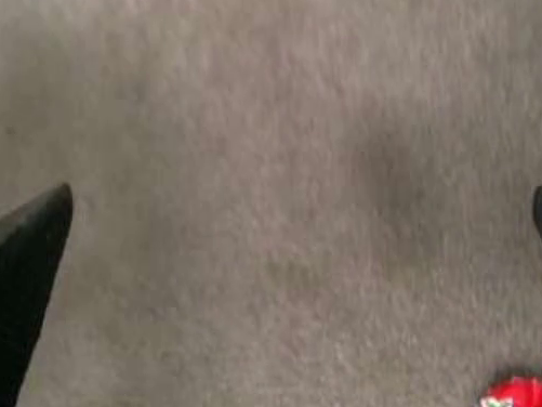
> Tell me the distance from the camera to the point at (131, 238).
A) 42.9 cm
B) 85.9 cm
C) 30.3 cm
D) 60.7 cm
C
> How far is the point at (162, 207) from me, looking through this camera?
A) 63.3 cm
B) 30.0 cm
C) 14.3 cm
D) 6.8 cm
B
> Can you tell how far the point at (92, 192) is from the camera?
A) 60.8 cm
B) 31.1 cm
B
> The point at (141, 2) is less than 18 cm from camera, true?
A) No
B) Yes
A
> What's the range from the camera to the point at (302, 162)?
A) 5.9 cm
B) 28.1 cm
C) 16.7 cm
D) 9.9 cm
B
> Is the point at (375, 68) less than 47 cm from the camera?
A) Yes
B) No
A
